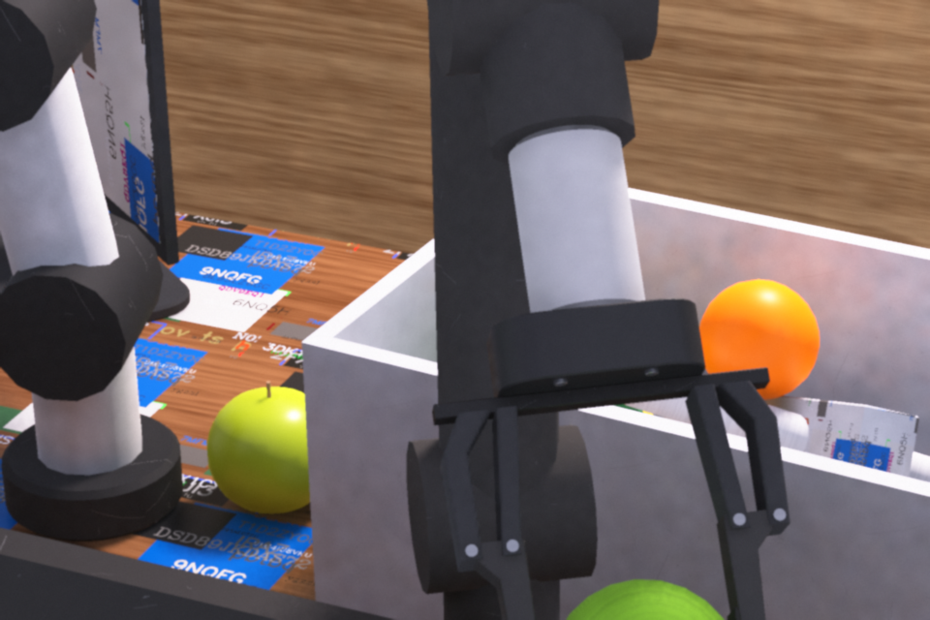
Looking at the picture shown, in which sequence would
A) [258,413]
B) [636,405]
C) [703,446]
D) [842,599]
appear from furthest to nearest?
[258,413], [636,405], [842,599], [703,446]

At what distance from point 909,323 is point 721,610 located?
25.4cm

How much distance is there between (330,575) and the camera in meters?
1.549

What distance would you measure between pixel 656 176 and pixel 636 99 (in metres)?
0.068

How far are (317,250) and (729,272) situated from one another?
0.439m

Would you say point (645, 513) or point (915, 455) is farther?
point (915, 455)

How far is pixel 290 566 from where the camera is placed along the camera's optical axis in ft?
5.258

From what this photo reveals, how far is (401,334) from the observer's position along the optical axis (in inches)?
61.52

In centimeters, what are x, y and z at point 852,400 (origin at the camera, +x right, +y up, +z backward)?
(23.0, -5.4, -162.7)

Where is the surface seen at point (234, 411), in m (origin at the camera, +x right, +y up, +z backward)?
(-0.137, -0.060, -1.631)

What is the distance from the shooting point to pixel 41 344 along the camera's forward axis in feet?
5.183

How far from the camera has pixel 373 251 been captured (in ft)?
6.492

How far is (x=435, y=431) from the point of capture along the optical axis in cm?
146.7

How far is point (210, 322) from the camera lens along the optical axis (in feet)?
6.182

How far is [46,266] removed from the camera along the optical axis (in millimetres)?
1569

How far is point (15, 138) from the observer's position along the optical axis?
5.042 ft

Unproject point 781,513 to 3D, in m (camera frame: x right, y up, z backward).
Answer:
(0.116, -0.074, -1.001)

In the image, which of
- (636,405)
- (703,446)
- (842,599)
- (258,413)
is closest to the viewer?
(703,446)

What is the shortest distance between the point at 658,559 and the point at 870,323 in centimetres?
25.0

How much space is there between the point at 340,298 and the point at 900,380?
1.516ft

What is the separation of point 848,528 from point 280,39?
1.094 m

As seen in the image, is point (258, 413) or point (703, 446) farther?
point (258, 413)

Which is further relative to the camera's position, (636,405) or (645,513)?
(636,405)
